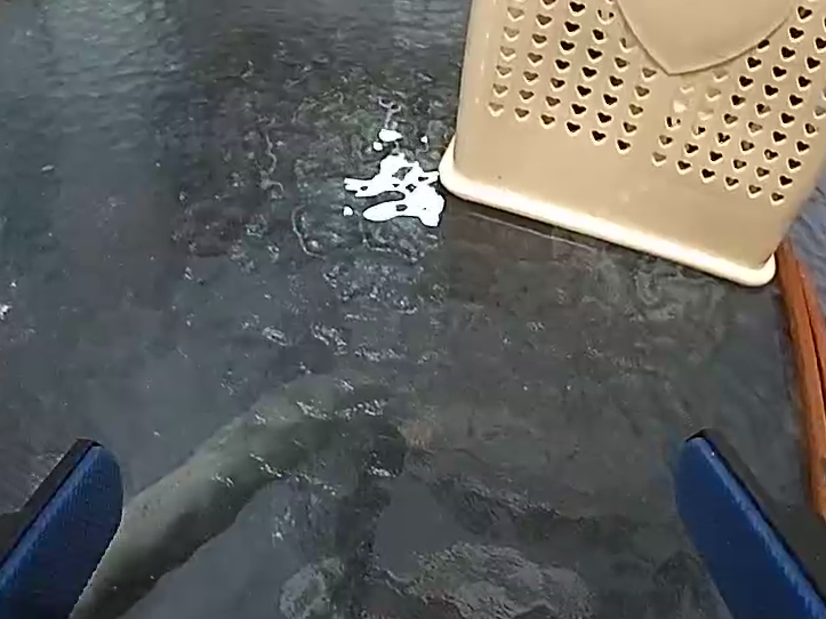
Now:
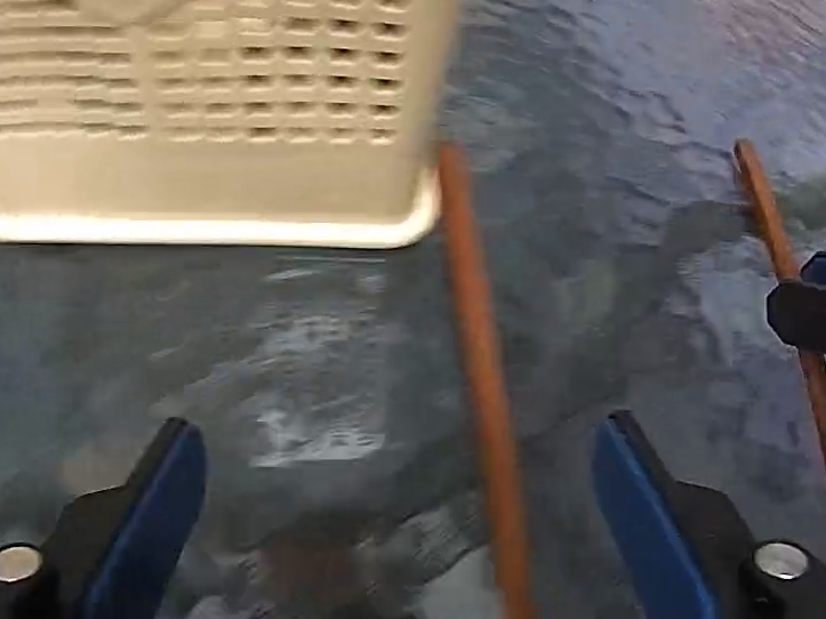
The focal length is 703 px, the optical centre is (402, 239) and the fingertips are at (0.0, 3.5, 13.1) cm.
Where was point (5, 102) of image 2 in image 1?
[545, 96]
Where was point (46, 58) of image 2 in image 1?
[598, 77]
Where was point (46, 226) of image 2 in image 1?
[498, 196]
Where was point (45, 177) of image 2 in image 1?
[531, 159]
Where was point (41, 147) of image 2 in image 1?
[548, 137]
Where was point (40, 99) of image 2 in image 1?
[573, 103]
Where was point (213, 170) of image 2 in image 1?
[656, 192]
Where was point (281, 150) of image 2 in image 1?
[711, 192]
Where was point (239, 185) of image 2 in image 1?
[665, 208]
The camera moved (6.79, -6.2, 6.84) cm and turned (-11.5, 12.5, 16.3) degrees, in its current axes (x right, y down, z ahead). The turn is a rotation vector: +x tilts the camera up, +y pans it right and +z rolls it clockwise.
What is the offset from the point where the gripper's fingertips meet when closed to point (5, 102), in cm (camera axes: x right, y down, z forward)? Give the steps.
Match in image 1: (545, 96)
Lens distortion: too large to triangulate
Depth ~ 13.9 cm
Right of the camera ~ -9.0 cm
Down from the camera ~ -3.1 cm
From the fingertips = (right, down, depth) - fingertips = (-9.0, -3.1, 13.9) - (0.0, 3.5, 13.1) = (-9.0, -6.6, 0.8) cm
Between the fingers? no
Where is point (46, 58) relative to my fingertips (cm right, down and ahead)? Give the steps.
Match in image 1: (598, 77)
Lens distortion: too large to triangulate
Depth ~ 13.0 cm
Right of the camera ~ -7.5 cm
Down from the camera ~ -3.8 cm
From the fingertips = (right, down, depth) - fingertips = (-7.5, -3.8, 13.0) - (0.0, 3.5, 13.1) = (-7.5, -7.3, -0.1) cm
Between the fingers? no
